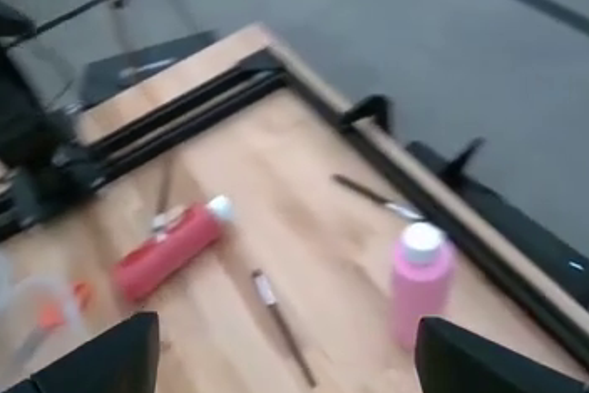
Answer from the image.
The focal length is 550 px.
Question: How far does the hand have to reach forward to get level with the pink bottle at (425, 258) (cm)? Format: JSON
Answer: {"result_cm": 29.5}

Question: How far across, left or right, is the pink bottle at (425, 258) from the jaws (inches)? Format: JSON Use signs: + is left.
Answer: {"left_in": -5.3}

